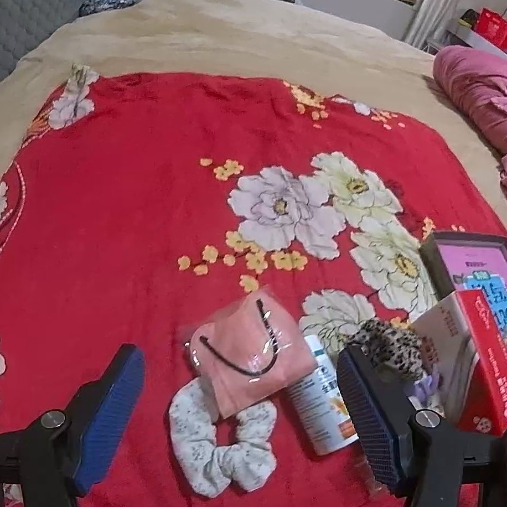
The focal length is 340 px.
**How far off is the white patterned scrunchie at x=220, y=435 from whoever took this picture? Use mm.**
269 mm.

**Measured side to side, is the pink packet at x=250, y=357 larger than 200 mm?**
No.

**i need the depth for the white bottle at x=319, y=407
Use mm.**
271 mm.

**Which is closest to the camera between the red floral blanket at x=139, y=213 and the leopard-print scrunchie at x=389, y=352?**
The leopard-print scrunchie.

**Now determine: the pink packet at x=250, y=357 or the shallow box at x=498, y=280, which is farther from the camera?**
The shallow box.

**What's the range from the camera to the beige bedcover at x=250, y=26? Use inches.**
37.4 in.

